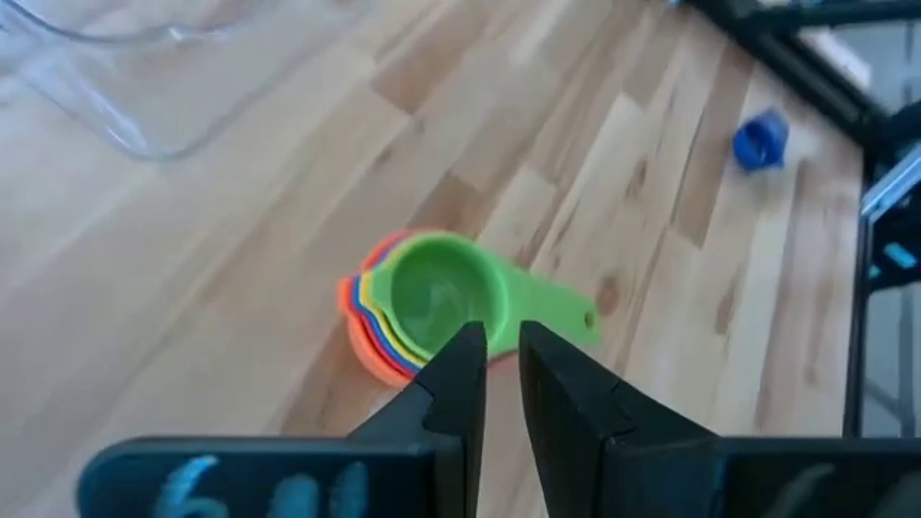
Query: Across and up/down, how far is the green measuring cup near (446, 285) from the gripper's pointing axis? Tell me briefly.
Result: Move 20 mm left and 42 mm down.
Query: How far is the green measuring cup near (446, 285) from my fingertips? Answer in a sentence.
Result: The Euclidean distance from the gripper fingertips to the green measuring cup near (446, 285) is 143 mm.
